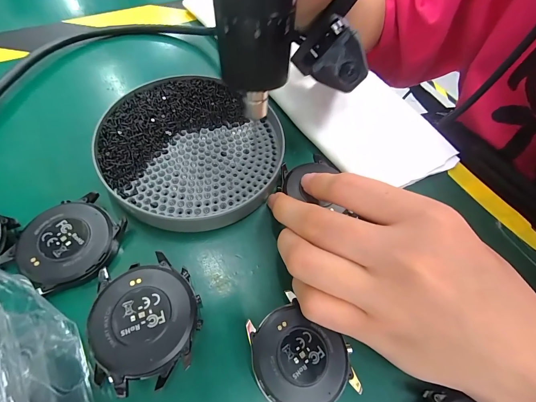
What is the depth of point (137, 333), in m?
0.119
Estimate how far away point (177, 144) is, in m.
0.170
